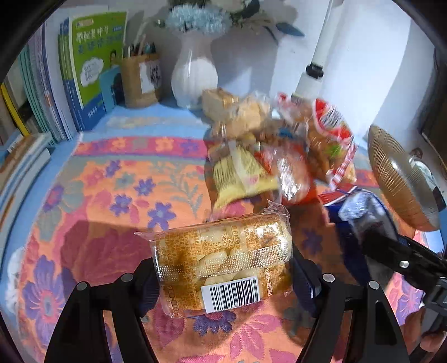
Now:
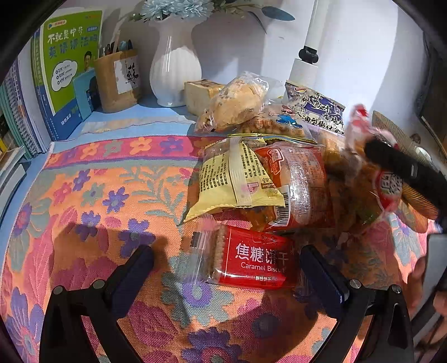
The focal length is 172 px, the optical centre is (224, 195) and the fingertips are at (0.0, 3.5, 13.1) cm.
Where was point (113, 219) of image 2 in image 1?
[142, 201]
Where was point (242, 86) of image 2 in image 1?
[251, 104]
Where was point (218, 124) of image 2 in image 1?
[229, 136]
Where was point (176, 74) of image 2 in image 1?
[195, 81]
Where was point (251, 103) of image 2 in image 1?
[257, 120]
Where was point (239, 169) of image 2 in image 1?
[242, 167]
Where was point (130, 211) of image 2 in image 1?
[156, 196]
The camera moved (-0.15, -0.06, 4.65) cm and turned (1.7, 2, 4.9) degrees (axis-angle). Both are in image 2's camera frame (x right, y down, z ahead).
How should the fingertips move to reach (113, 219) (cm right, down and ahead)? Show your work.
Match in image 1: (142, 201)
Lens distortion: too large to triangulate
Depth ≈ 11.3 cm
Right of the camera ≈ -8.7 cm
Down from the camera ≈ 1.9 cm
Offset = (right, down, depth) − fingertips = (-8.7, 1.9, 11.3) − (0.0, 3.5, 13.1) = (-8.7, -1.6, -1.8) cm
If I closed now, would that point be between the fingertips? no
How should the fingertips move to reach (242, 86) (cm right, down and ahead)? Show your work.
Match in image 1: (251, 104)
Lens distortion: too large to triangulate
Depth ≈ 13.9 cm
Right of the camera ≈ 1.7 cm
Down from the camera ≈ -10.4 cm
Offset = (right, down, depth) − fingertips = (1.7, -10.4, 13.9) − (0.0, 3.5, 13.1) = (1.7, -13.9, 0.8) cm
If I closed now, would that point be between the fingertips? no
